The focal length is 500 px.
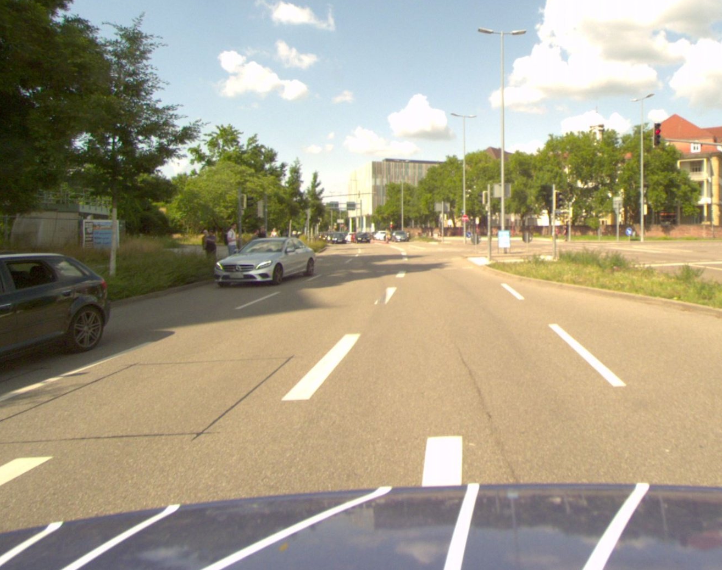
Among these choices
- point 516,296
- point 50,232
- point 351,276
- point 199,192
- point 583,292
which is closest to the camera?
point 583,292

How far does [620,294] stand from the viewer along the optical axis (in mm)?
10044

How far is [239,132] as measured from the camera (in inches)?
2772

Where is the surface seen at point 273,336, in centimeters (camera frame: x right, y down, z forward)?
(-128, 82, 883)

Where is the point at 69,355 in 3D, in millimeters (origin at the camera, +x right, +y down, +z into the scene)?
(-3647, 868, 7781)

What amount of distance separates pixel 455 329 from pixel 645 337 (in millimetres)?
2965

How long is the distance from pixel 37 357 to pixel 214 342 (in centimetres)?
225

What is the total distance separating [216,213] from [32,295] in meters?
42.4

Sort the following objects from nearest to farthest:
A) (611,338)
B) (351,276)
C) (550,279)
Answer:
1. (611,338)
2. (550,279)
3. (351,276)

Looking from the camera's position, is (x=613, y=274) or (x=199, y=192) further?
(x=199, y=192)

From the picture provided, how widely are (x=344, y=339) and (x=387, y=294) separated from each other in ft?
17.0

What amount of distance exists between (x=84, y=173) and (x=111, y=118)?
57.8 inches

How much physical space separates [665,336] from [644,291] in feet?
15.2

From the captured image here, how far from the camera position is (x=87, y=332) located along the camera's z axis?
809 centimetres

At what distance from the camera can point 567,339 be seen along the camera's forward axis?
271 inches

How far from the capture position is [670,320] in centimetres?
748

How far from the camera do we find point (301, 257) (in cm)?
1797

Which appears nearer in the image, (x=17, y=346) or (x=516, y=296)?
(x=17, y=346)

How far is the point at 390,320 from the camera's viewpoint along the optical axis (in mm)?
9519

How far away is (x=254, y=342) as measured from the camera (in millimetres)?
8530

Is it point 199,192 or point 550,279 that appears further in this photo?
point 199,192

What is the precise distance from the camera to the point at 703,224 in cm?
6816

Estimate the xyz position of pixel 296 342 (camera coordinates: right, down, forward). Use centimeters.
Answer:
(-85, 86, 827)
